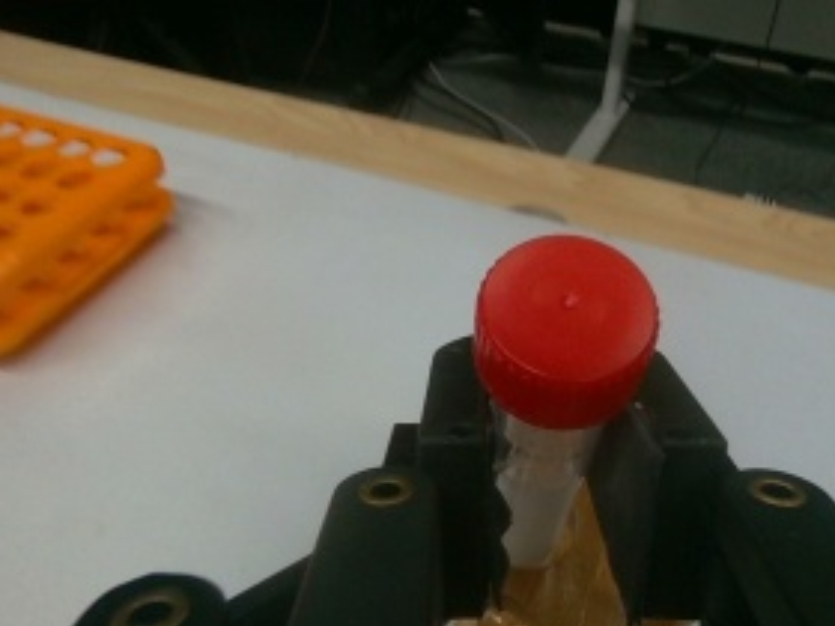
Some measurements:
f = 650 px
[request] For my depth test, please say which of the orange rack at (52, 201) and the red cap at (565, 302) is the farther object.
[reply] The orange rack
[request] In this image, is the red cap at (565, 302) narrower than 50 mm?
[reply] Yes
